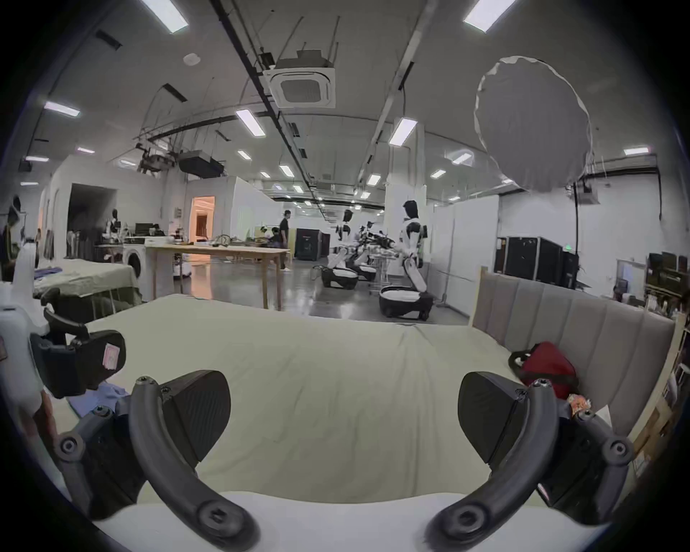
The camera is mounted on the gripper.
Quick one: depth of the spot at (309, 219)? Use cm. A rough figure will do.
roughly 774 cm
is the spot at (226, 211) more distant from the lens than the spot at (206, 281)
yes
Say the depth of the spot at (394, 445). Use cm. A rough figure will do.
roughly 32 cm
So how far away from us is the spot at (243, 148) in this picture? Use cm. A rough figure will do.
roughly 654 cm
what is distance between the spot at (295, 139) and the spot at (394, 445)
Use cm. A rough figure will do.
roughly 854 cm
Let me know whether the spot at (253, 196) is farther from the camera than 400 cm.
yes
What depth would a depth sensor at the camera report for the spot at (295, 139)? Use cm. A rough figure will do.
roughly 650 cm
